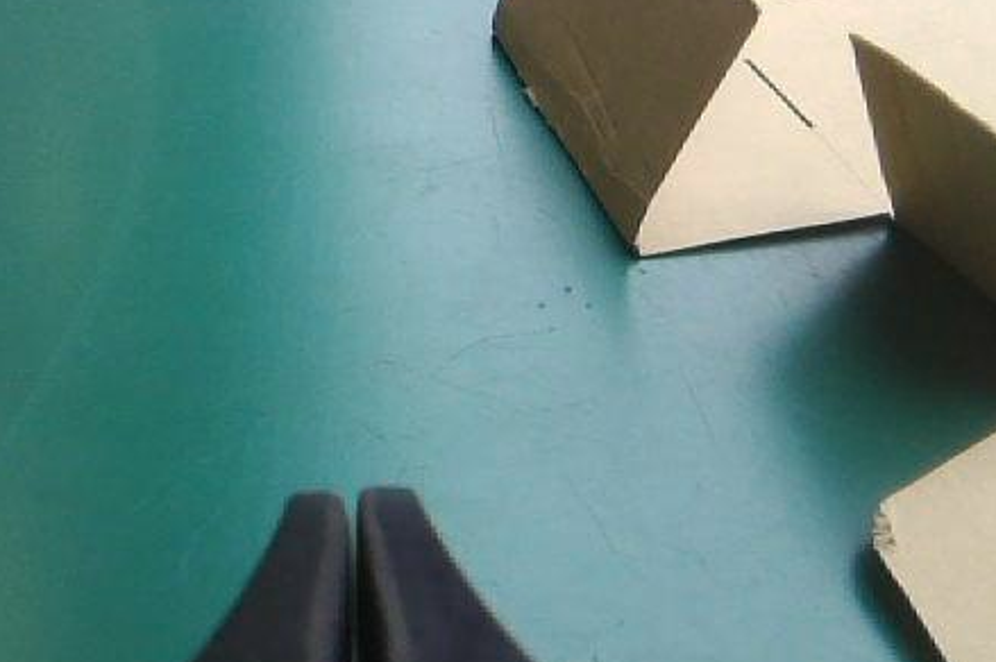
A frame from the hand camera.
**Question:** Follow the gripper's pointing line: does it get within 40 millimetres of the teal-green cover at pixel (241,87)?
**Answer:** Nope.

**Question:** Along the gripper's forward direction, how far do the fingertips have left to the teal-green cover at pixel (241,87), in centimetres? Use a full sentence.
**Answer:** For the fingertips to be even with the teal-green cover at pixel (241,87), the arm must advance 41.6 centimetres.

